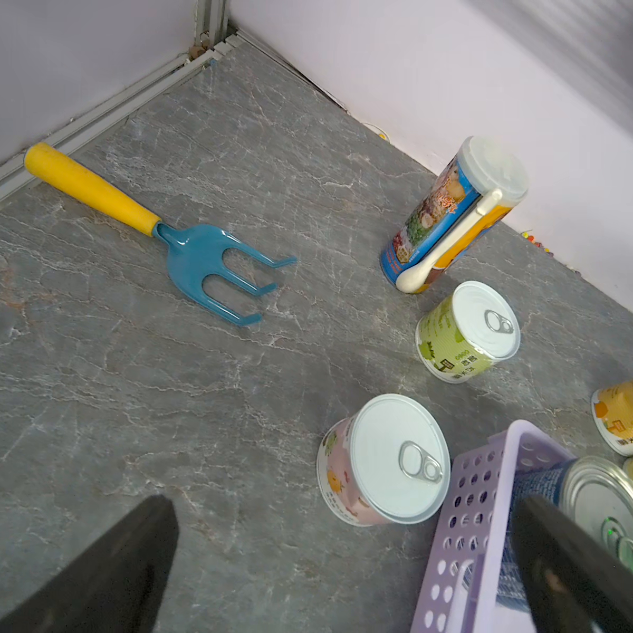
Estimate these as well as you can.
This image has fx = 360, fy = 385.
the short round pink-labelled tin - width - 9.4 cm
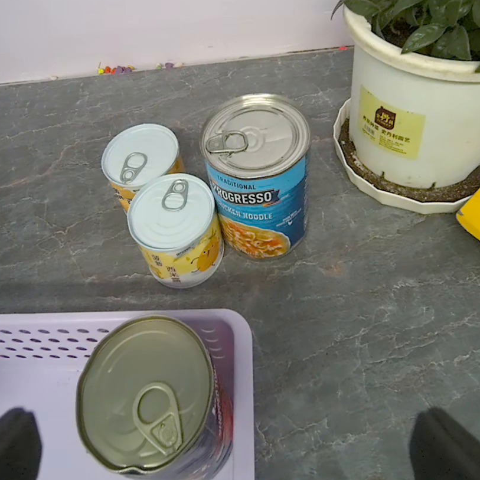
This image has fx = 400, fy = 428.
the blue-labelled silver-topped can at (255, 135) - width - 7.2 cm
